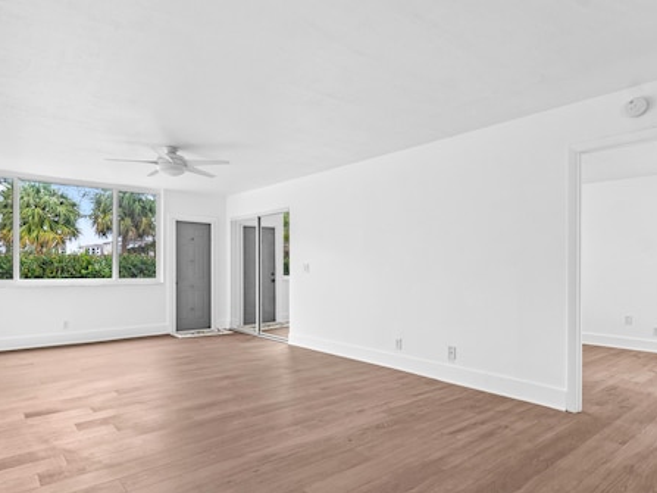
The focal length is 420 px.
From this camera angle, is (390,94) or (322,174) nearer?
(390,94)

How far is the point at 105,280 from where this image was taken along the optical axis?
6711mm

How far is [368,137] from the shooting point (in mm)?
4652

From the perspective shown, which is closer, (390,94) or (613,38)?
(613,38)

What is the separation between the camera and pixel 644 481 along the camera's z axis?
2.45m

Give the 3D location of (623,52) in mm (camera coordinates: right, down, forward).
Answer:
(1871, -1230, 2909)

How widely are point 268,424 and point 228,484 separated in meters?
0.91

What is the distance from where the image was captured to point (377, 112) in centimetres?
393

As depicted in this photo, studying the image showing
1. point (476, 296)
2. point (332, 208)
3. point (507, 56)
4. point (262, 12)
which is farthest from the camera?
point (332, 208)

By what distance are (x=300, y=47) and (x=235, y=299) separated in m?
6.02

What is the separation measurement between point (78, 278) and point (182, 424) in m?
4.49

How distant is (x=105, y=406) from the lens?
3.46 m

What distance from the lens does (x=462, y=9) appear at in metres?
2.39

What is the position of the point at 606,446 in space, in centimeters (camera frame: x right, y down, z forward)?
(185, 135, 291)

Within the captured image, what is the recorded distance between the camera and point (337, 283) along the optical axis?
5898 millimetres

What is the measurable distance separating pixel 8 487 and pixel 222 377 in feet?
8.07

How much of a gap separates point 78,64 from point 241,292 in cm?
570

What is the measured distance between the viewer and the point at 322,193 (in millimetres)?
6194

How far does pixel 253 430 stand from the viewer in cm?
302

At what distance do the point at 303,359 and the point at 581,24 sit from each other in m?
4.37

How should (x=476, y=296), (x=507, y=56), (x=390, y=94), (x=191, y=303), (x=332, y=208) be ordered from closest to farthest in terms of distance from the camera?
(x=507, y=56)
(x=390, y=94)
(x=476, y=296)
(x=332, y=208)
(x=191, y=303)

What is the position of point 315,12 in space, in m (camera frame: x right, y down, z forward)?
(-0.08, -1.27, 2.38)
